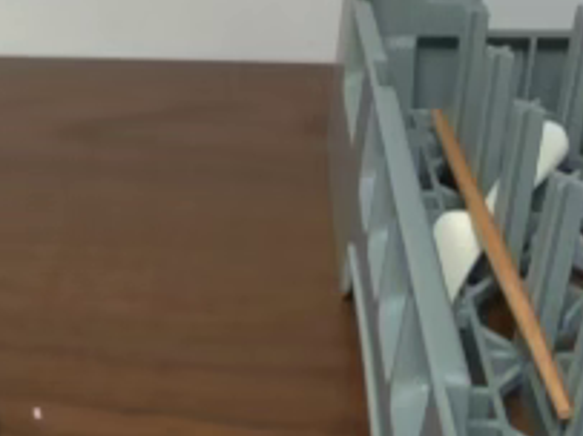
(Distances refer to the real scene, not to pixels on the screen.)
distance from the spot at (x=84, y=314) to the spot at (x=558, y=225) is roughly 20 centimeters
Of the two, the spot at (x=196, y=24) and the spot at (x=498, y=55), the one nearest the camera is the spot at (x=498, y=55).
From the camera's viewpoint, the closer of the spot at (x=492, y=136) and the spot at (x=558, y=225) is the spot at (x=558, y=225).
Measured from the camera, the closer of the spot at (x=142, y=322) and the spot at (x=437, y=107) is the spot at (x=142, y=322).
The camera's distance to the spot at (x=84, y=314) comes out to 39 centimeters.
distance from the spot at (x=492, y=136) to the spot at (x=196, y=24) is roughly 25 centimeters
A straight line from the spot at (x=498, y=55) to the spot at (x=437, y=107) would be 8 centimeters long.
